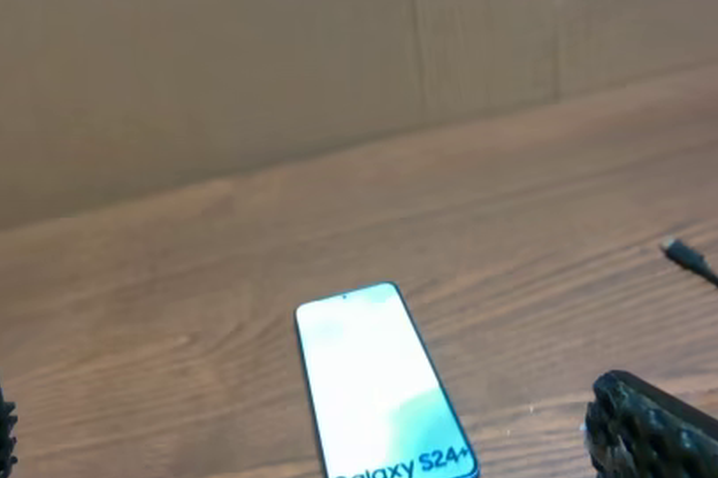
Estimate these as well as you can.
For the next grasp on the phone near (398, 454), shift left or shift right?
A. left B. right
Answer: B.
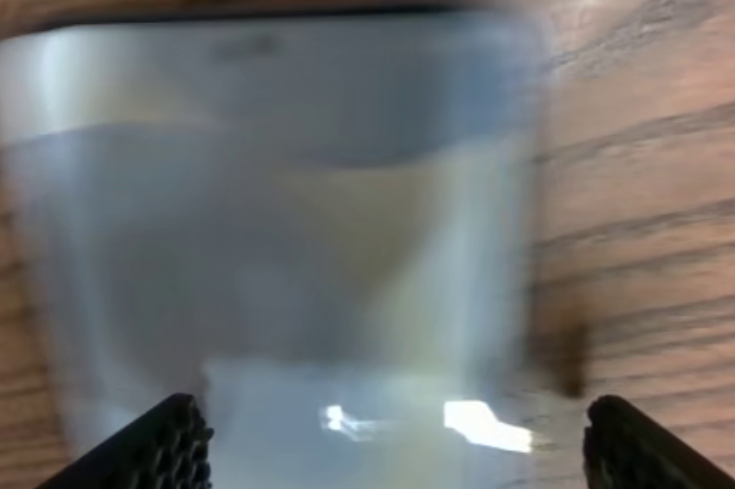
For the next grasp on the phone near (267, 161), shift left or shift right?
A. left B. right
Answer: A.
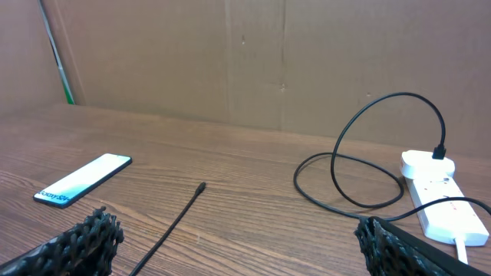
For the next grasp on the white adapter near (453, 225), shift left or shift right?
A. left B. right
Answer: B.
